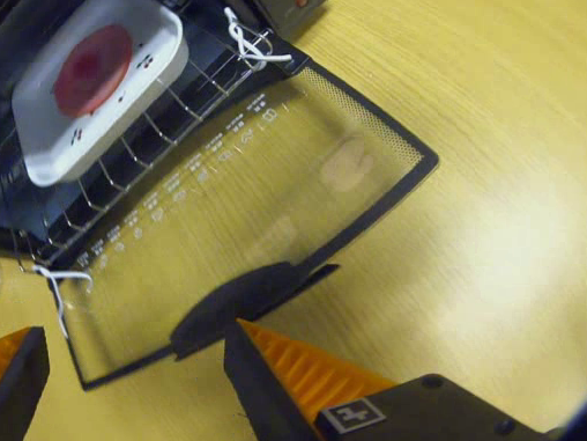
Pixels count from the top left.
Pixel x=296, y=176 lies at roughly 24 cm from the camera.
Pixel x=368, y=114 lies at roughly 23 cm from the camera.
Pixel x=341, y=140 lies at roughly 23 cm from the camera.
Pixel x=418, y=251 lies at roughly 21 cm from the camera.
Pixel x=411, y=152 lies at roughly 22 cm from the camera.
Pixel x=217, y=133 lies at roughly 26 cm from the camera.
